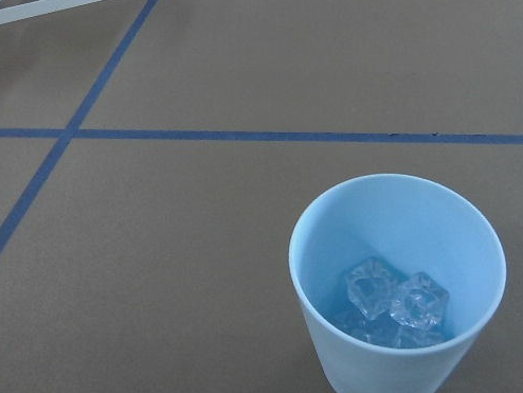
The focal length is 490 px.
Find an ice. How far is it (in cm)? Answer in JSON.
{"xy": [419, 299], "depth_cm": 21.6}
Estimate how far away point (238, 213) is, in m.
0.30
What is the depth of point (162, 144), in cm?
35.0
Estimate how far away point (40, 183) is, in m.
0.32
